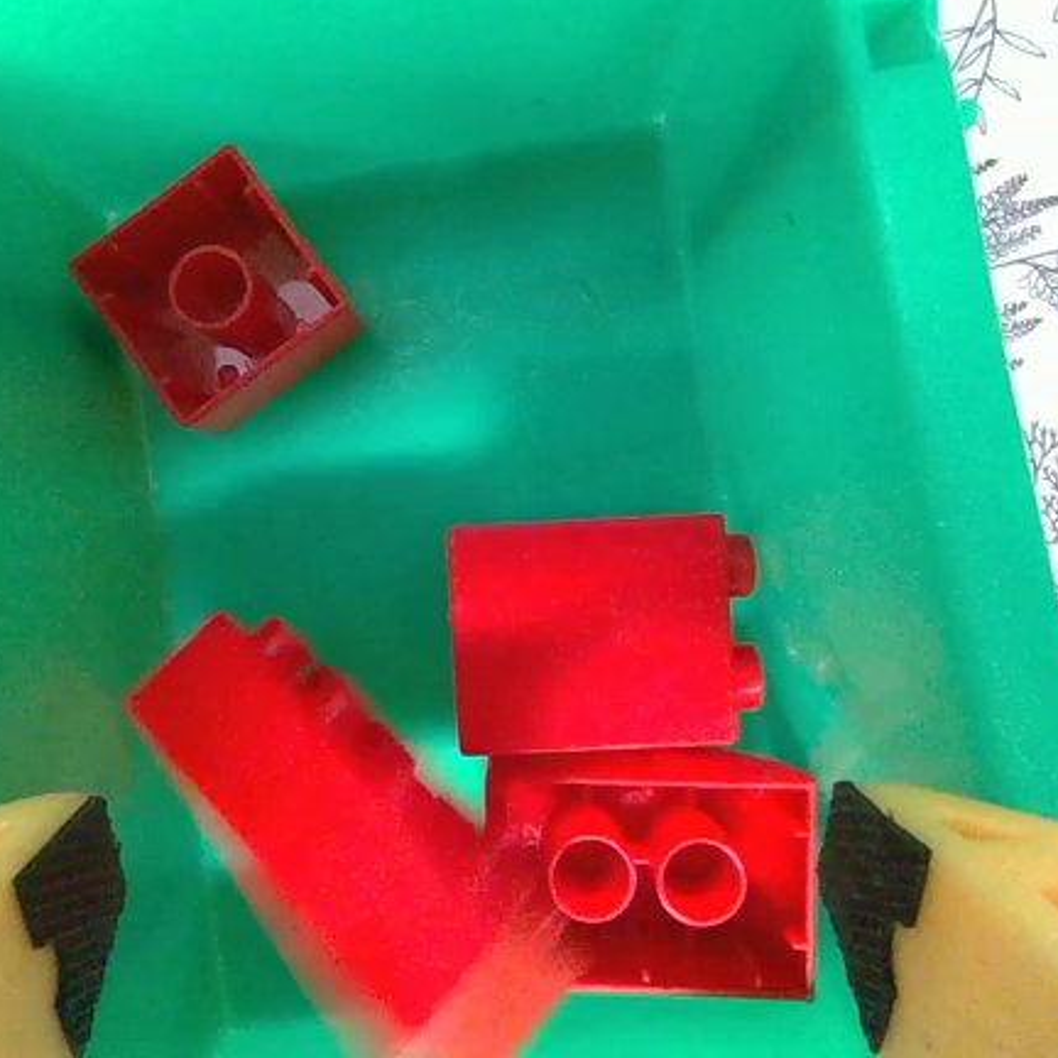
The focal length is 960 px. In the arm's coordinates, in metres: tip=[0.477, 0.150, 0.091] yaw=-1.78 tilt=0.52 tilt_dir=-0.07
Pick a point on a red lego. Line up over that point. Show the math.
Red lego: pixel (591, 628)
Spot straight below the gripper: (491, 750)
Error right in the picture ≈ 0.014 m
Error up in the picture ≈ 0.016 m
Picture right, in the arm's axes = (cos(yaw), sin(yaw)) = (cos(-1.78), sin(-1.78)) = (-0.208, -0.978)
Picture up, in the arm's axes = (-sin(yaw), cos(yaw)) = (0.978, -0.208)
Move = error right × picture right + error up × picture up = 0.014 × (-0.208, -0.978) + 0.016 × (0.978, -0.208) = (0.013, -0.017) m
Goal = tip + move = (0.477, 0.150) + (0.013, -0.017) = (0.490, 0.133) m
Distance to move = √(0.013² + (-0.017)²) = 0.021 m
Lined up before the move (within 0.02 m)? 0.021 ≥ 0.02, so no
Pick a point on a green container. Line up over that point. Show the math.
Green container: pixel (613, 145)
Spot straight below the gripper: (491, 750)
Error right in the picture ≈ 0.021 m
Error up in the picture ≈ 0.094 m
Picture right, in the arm's axes = (cos(yaw), sin(yaw)) = (cos(-1.78), sin(-1.78)) = (-0.208, -0.978)
Picture up, in the arm's axes = (-sin(yaw), cos(yaw)) = (0.978, -0.208)
Move = error right × picture right + error up × picture up = 0.021 × (-0.208, -0.978) + 0.094 × (0.978, -0.208) = (0.088, -0.040) m
Goal = tip + move = (0.477, 0.150) + (0.088, -0.040) = (0.565, 0.110) m
Distance to move = √(0.088² + (-0.040)²) = 0.097 m
Lined up before the move (within 0.02 m)? 0.097 ≥ 0.02, so no
